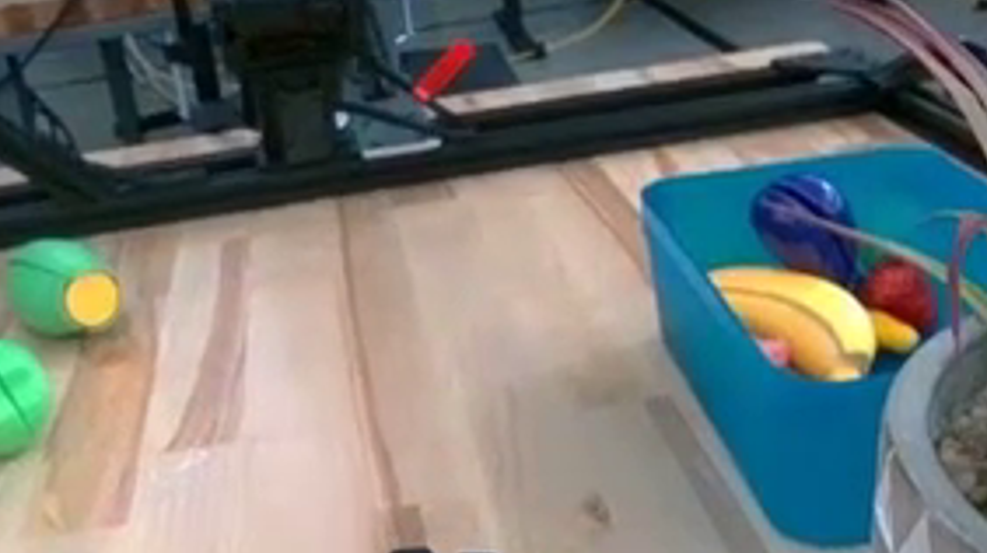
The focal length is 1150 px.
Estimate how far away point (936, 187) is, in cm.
47.4
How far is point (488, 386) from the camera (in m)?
0.497
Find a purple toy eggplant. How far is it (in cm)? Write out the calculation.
Location: (810, 250)
Edge pixels: (803, 176), (803, 271)
Apparent span = 271 - 176 = 95 px
Actual span ≈ 4.1 cm
Distance from the camera = focal length * actual span / apparent span = 1150 * 4.1 / 95 = 49.6 cm
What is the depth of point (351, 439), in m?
0.474
